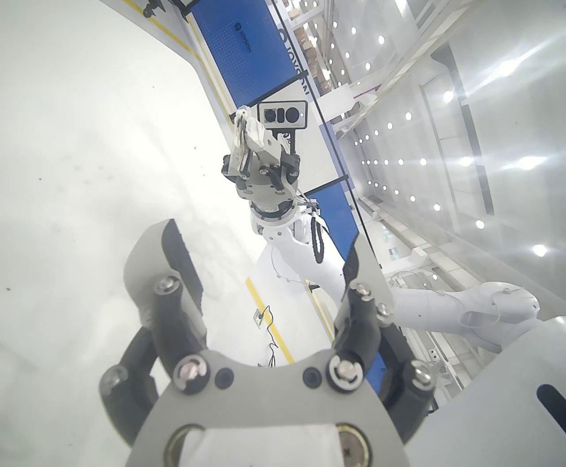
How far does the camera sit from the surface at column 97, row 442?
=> 0.157m
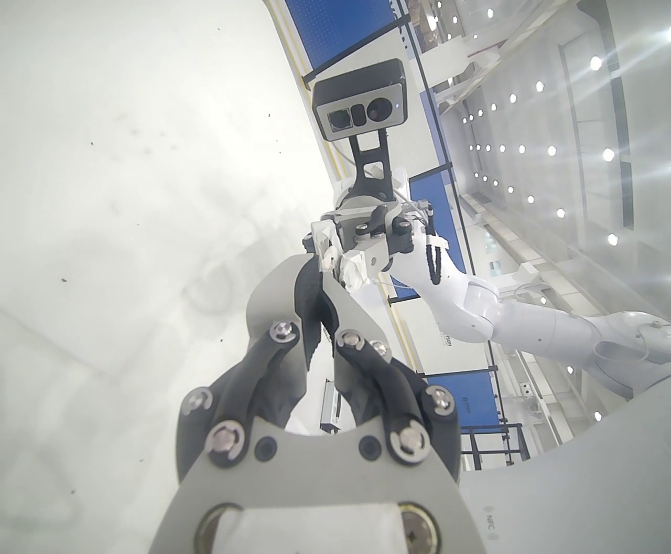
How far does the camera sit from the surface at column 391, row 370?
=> 0.079m
